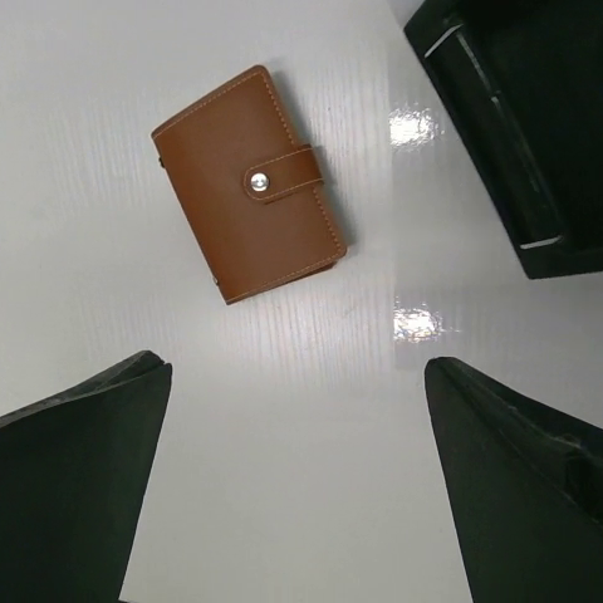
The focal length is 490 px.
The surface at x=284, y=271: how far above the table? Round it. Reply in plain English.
Measured up from the table, the surface at x=284, y=271 is at 0.02 m.
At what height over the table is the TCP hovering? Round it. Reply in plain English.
The tool tip's height over the table is 0.14 m.
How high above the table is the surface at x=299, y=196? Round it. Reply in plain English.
Measured up from the table, the surface at x=299, y=196 is at 0.02 m.
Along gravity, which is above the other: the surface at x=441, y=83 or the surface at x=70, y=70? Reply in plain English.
Of the surface at x=441, y=83 and the surface at x=70, y=70, the surface at x=441, y=83 is higher.
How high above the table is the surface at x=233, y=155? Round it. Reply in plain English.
Measured up from the table, the surface at x=233, y=155 is at 0.02 m.
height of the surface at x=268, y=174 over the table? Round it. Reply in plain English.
Relative to the table, the height of the surface at x=268, y=174 is 0.02 m.
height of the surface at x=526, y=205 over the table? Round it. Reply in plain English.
The surface at x=526, y=205 is 0.04 m above the table.
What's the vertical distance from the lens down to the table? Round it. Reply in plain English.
The camera is 0.27 m above the table.
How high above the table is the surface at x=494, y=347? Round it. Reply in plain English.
Measured up from the table, the surface at x=494, y=347 is at 0.00 m.
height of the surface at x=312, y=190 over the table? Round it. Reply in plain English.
The surface at x=312, y=190 is 0.02 m above the table.
